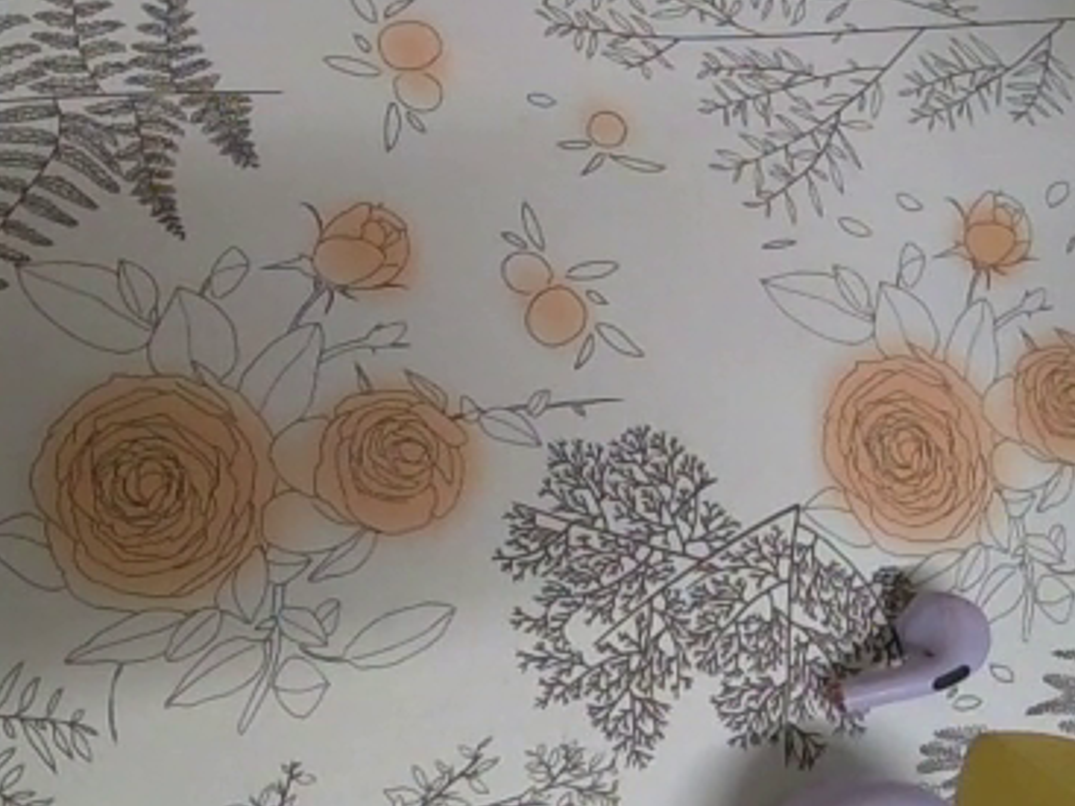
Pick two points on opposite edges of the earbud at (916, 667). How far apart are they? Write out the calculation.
True size ≈ 2.5 cm
Edges: (886, 704), (971, 603)
Size in the image = √((971 − 886)² + (704 − 603)²) = 132 px
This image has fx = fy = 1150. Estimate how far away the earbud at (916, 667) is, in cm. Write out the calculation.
Depth = focal length × true size / size in the image = 1150 × 2.5 / 132 = 21.8 cm
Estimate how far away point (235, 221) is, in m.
0.209
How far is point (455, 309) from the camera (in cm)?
21.5
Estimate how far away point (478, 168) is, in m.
0.223
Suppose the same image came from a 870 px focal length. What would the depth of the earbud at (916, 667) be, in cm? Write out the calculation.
Depth = focal length × true size / size in the image = 870 × 2.5 / 132 = 16.5 cm
